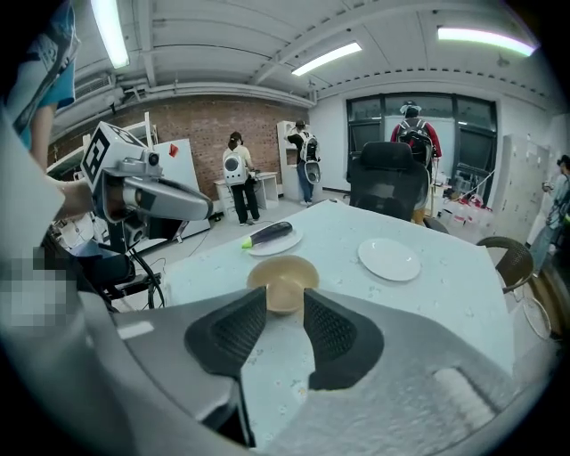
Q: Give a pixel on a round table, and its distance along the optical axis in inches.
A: I can't tell, because I don't see any round table.
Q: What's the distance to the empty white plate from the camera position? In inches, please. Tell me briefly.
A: It's roughly 10.4 inches from the lens.
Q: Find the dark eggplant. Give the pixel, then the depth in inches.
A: 270,234, 14.6 inches
